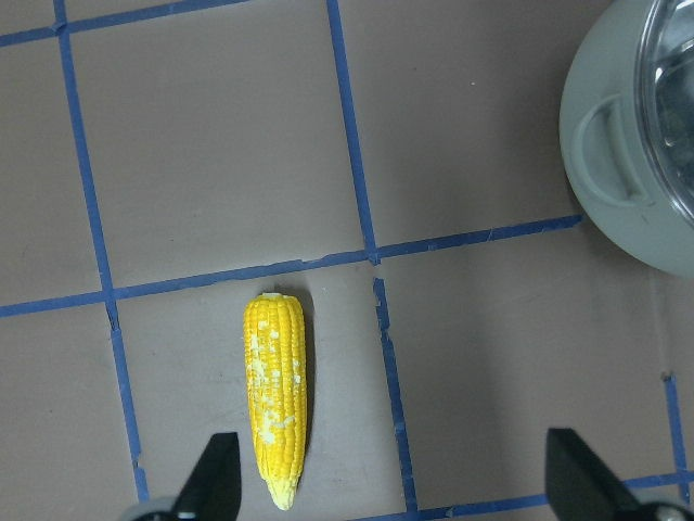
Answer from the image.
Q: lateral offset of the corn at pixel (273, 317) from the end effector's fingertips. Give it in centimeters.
7.3 centimeters left
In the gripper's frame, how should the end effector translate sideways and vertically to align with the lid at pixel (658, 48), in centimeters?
17.4 centimeters right, 17.1 centimeters up
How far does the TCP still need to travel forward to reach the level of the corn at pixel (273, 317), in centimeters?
About 23.9 centimeters
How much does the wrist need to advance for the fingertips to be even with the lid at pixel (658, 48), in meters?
About 0.159 meters
